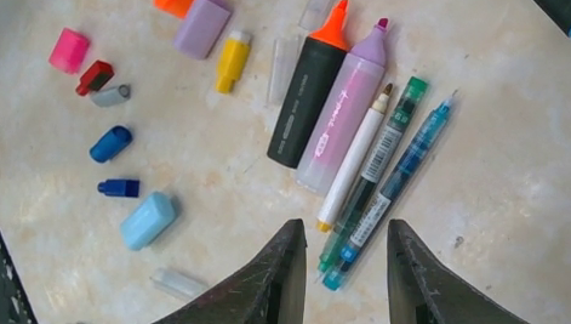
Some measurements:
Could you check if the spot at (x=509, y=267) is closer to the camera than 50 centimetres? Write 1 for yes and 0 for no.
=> 1
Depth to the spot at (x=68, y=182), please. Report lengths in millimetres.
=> Maybe 447 millimetres.
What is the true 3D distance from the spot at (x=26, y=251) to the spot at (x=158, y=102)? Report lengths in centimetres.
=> Approximately 18.9 centimetres.
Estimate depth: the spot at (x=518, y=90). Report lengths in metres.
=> The camera is 0.239 metres from the spot at (x=518, y=90).
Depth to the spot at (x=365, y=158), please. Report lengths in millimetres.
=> About 283 millimetres from the camera.
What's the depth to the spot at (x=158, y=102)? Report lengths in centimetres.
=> Close to 39.4 centimetres.
